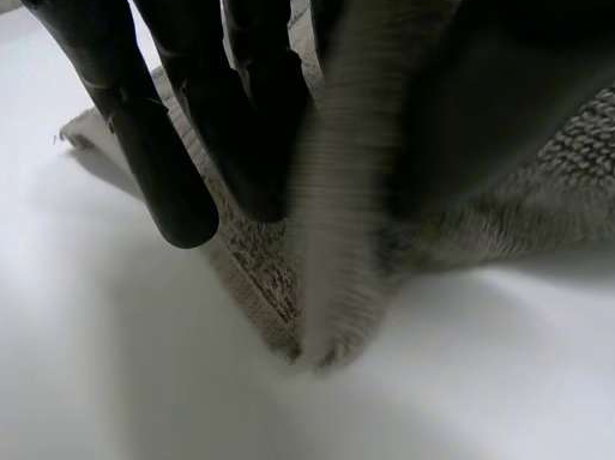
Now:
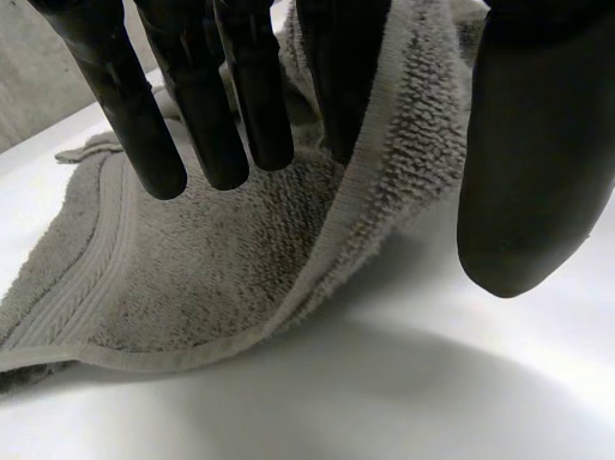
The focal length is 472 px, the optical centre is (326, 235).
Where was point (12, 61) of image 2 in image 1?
out of view
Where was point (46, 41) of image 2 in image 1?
out of view
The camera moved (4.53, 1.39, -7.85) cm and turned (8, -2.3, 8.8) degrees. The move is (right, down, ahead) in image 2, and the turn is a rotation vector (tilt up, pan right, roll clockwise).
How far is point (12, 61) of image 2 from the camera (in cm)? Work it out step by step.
Same point in image 1: out of view, so can't triangulate
Estimated depth ≈ 62.7 cm
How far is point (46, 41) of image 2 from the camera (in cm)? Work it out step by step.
Same point in image 1: out of view, so can't triangulate
Estimated depth ≈ 65.1 cm
